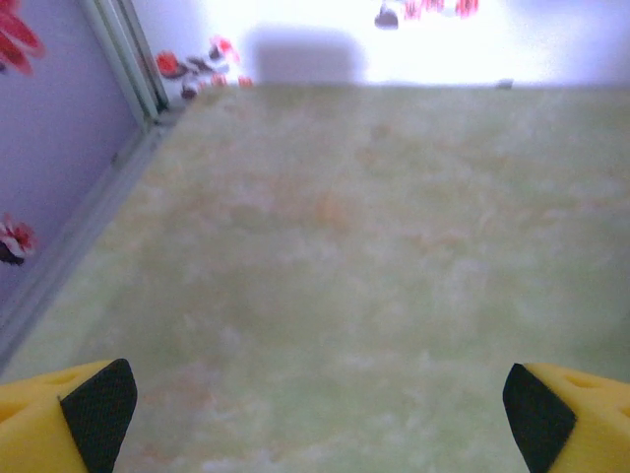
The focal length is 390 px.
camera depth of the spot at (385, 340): 22.7cm
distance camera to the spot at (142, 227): 30.5cm
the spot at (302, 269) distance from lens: 26.6cm
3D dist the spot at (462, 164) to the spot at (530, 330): 15.5cm
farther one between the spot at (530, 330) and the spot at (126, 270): the spot at (126, 270)
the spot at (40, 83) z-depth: 33.7cm
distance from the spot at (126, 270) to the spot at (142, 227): 4.3cm
